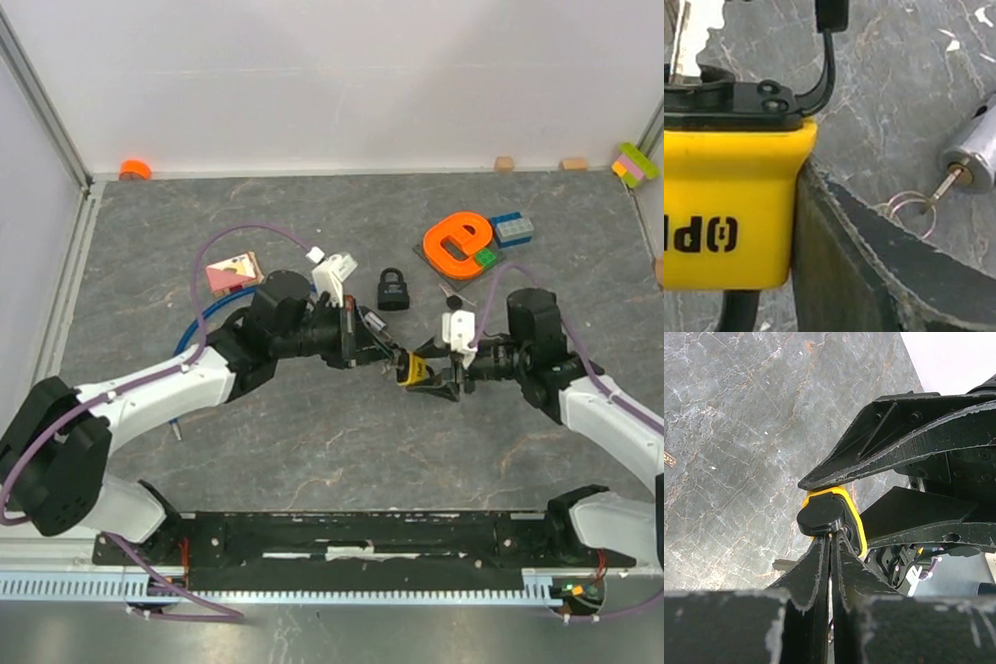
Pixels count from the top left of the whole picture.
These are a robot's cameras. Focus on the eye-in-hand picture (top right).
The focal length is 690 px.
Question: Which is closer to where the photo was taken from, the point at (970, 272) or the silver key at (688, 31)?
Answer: Pretty sure it's the point at (970, 272).

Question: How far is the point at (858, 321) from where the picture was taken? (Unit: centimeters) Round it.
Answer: Approximately 9 centimeters.

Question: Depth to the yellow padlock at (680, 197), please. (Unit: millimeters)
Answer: It's roughly 123 millimeters from the lens.

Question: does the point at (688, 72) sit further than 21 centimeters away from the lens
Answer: no

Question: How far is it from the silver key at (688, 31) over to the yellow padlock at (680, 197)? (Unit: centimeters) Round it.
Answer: 3 centimeters

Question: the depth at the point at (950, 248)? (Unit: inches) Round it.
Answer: 12 inches or so.

